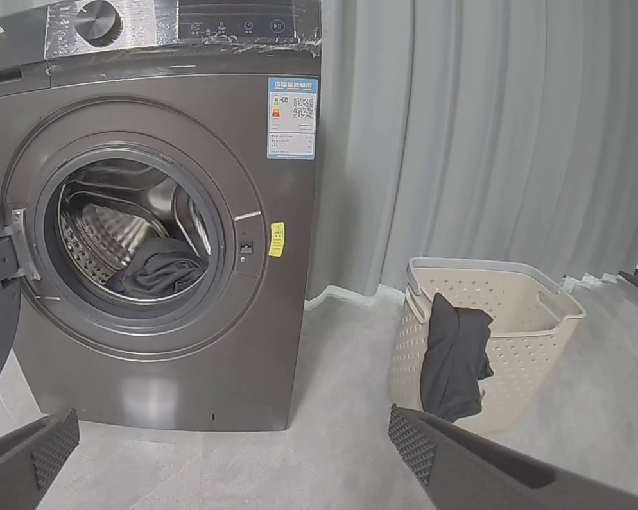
1. Straight-line distance, point (354, 98) to point (403, 486)?
(A) 42 cm
(B) 109 cm
(C) 26 cm
(D) 68 cm
B
2. Straight-line distance, point (133, 119) to point (481, 357)?
(A) 104 cm
(B) 226 cm
(C) 70 cm
(D) 153 cm
C
3. Straight-line distance, point (446, 57) to point (121, 335)?
(A) 121 cm
(B) 77 cm
(C) 301 cm
(D) 191 cm
A
4. Is the distance from the camera to point (121, 335) greater than the distance to point (354, 98)?
(A) Yes
(B) No
B
5. What distance is point (133, 119) from the camera at?
(A) 74 cm
(B) 39 cm
B
6. How far away from the viewer does point (162, 144) sit?
(A) 42 cm
(B) 62 cm
A
7. How far does the camera sit from point (481, 357)?
(A) 100 cm
(B) 21 cm
(C) 60 cm
(D) 36 cm
C
8. Which one is deeper in the image, point (446, 57) or point (403, 486)?
(A) point (446, 57)
(B) point (403, 486)
A
